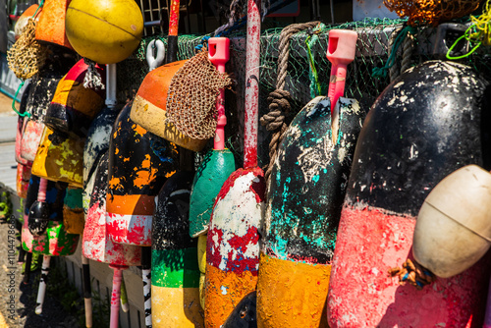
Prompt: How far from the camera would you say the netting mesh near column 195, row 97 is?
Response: 1.74 m

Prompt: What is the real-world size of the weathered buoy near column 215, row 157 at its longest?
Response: 0.41 m

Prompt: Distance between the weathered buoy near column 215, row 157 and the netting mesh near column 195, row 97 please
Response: 0.13 m

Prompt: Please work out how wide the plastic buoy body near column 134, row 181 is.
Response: 0.13 m

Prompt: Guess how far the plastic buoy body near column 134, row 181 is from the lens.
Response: 1.95 m

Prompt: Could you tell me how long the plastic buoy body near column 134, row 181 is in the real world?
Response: 0.32 m

